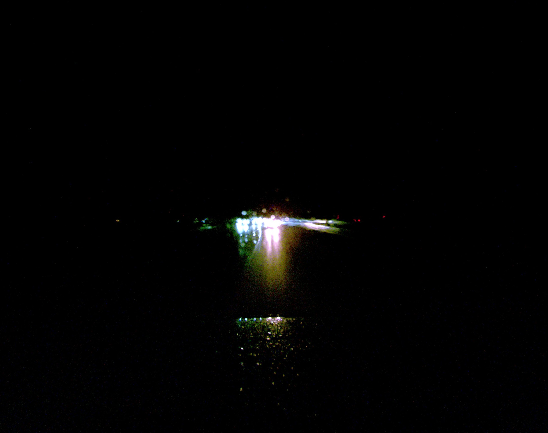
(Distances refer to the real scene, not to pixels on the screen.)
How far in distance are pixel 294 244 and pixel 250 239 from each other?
15.7ft

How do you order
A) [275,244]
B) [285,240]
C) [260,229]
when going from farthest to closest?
[260,229] → [285,240] → [275,244]

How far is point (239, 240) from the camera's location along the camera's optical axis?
14.9 meters

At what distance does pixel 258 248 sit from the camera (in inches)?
423

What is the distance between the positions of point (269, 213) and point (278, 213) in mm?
5794

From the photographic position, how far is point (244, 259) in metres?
8.03

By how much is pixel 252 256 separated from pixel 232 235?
40.5 feet

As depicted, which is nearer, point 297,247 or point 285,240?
point 297,247

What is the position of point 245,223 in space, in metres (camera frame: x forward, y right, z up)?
(48.10, -7.46, -1.18)

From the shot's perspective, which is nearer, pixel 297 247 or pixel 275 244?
pixel 297 247

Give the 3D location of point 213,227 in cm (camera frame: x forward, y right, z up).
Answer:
(3461, -1117, -164)

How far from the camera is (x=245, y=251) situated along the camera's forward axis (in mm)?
9931

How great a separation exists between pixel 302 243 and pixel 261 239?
401 cm

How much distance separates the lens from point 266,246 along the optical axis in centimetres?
1102

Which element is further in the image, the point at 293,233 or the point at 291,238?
the point at 293,233

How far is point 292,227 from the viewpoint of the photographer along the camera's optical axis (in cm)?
2820

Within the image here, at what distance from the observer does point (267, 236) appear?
54.6ft

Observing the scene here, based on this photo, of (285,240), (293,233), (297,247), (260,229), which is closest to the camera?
(297,247)

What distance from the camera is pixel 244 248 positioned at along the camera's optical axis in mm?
10865

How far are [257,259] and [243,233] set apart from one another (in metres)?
14.3

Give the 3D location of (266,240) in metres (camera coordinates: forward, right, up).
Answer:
(14.47, -0.62, -1.61)

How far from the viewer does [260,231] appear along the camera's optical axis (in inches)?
912

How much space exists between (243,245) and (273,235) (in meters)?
5.71
